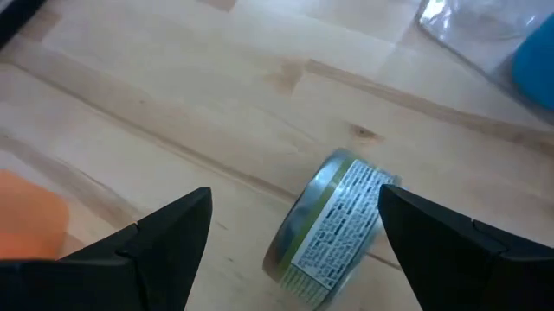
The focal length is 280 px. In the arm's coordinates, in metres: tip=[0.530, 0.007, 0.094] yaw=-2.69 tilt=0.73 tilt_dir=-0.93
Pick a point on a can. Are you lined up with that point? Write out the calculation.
Can: pixel (333, 226)
Going straight down, the gripper lands at: (305, 211)
Offset right in the image ≈ 0.012 m
Offset up in the image ≈ -0.007 m
Image right, in the arm's axes = (cos(yaw), sin(yaw)) = (cos(-2.69), sin(-2.69)) = (-0.900, -0.436)
Image up, in the arm's axes = (-sin(yaw), cos(yaw)) = (0.436, -0.900)
Move = offset right × image right + offset up × image up = 0.012 × (-0.900, -0.436) + (-0.007) × (0.436, -0.900) = (-0.014, 0.001) m
Goal = tip + move = (0.530, 0.007) + (-0.014, 0.001) = (0.516, 0.008) m
Distance to move = √((-0.014)² + 0.001²) = 0.014 m
Lined up (within 0.02 m)? 0.014 < 0.02, so yes
